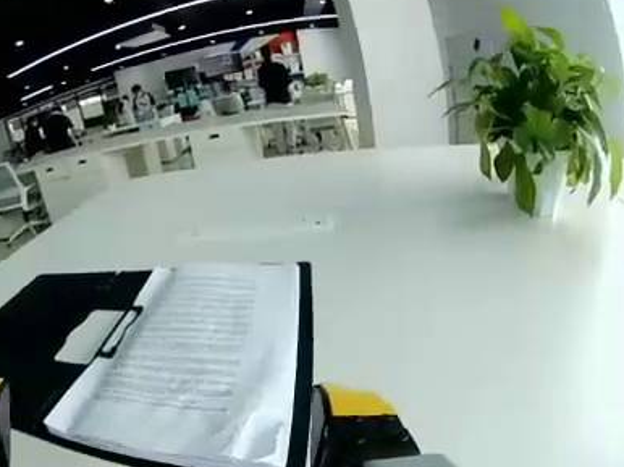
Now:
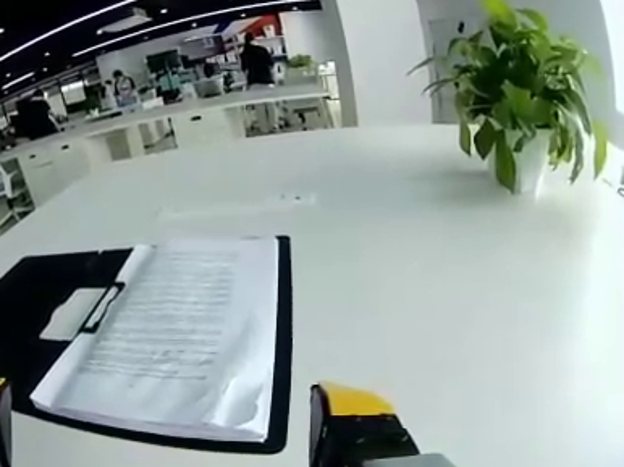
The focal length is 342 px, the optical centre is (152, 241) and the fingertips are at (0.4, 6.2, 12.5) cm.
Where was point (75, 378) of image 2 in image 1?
[90, 405]
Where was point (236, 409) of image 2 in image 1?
[256, 443]
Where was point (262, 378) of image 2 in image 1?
[282, 412]
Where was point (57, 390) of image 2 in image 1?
[72, 416]
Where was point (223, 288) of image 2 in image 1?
[243, 316]
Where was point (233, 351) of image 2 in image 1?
[253, 382]
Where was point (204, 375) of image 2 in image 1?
[223, 407]
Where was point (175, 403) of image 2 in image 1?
[193, 434]
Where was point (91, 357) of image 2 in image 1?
[107, 384]
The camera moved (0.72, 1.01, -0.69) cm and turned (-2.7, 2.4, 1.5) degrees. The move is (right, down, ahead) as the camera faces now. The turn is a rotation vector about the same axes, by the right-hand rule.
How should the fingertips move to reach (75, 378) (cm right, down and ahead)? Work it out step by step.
Same point in image 1: (90, 405)
Lens distortion: too large to triangulate
Depth by eye: about 30.4 cm
Right of the camera: about -7.5 cm
Down from the camera: about 13.2 cm
Offset = (right, down, depth) - fingertips = (-7.5, 13.2, 30.4) - (0.4, 6.2, 12.5) = (-7.9, 7.0, 17.9) cm
Would closing now pinch that exact spot? no
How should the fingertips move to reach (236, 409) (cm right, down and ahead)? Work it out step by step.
Same point in image 1: (256, 443)
Lens distortion: too large to triangulate
Depth by eye: about 22.5 cm
Right of the camera: about 6.2 cm
Down from the camera: about 12.4 cm
Offset = (right, down, depth) - fingertips = (6.2, 12.4, 22.5) - (0.4, 6.2, 12.5) = (5.8, 6.2, 10.0) cm
Would closing now pinch that exact spot? no
